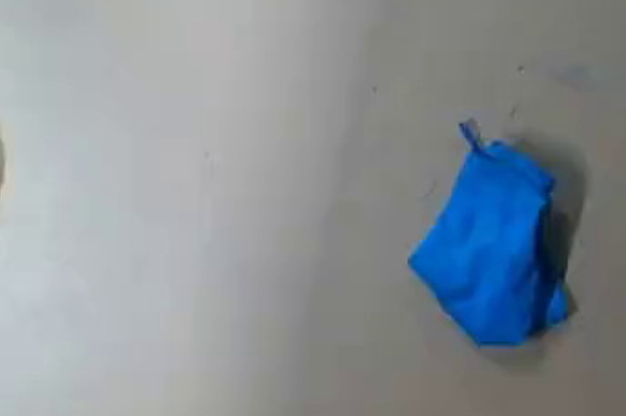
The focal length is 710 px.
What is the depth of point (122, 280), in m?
0.632
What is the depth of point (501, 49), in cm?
58.5
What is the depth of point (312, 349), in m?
0.628
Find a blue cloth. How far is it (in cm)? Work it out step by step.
Location: (483, 260)
Endpoints: (470, 334), (535, 163)
Size in the image = sqrt((535 - 470)^2 + (334 - 163)^2) = 183 px
Real size ≈ 15.0 cm
Depth = focal length * real size / size in the image = 710 * 15.0 / 183 = 58.2 cm
